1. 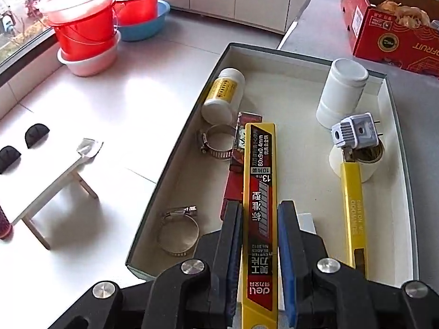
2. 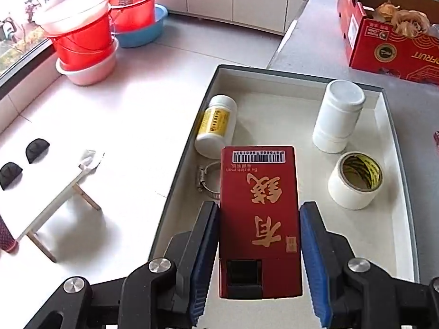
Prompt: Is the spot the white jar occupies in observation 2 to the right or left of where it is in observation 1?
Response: Right.

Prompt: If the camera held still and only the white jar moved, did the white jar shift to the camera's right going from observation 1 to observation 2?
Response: Yes.

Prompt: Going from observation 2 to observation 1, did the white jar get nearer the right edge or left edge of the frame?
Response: Left edge.

